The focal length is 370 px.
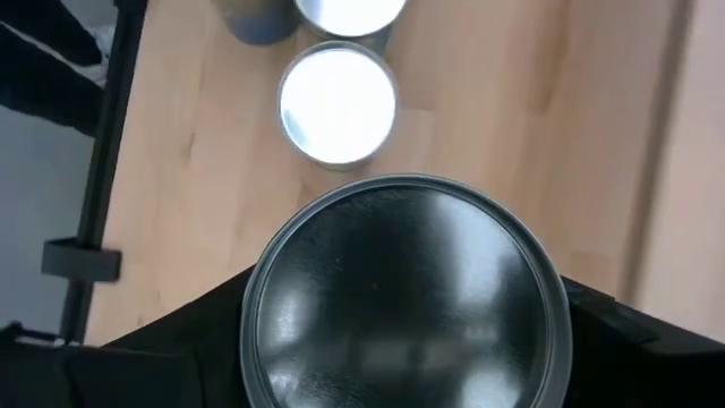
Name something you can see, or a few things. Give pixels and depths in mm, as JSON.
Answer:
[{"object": "can", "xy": [409, 300], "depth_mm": 79}]

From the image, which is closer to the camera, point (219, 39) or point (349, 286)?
point (349, 286)

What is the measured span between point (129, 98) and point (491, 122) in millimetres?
294

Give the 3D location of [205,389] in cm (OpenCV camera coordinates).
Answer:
(-2.6, 3.1, 6.2)

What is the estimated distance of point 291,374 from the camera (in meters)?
0.08

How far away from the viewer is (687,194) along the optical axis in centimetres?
16.3

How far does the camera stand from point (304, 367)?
77 millimetres

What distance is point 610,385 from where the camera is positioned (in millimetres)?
65

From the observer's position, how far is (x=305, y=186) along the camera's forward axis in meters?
0.30

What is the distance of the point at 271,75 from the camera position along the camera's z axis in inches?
11.68

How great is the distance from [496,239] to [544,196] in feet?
0.85

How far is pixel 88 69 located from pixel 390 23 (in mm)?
1188

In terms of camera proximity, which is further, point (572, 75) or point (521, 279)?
point (572, 75)

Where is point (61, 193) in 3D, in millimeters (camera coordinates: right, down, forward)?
(-882, -40, 1075)

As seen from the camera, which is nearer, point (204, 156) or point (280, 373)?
point (280, 373)

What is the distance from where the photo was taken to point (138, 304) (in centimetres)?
30.1

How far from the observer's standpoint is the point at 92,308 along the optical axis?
0.30 meters

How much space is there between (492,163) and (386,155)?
8.8 centimetres
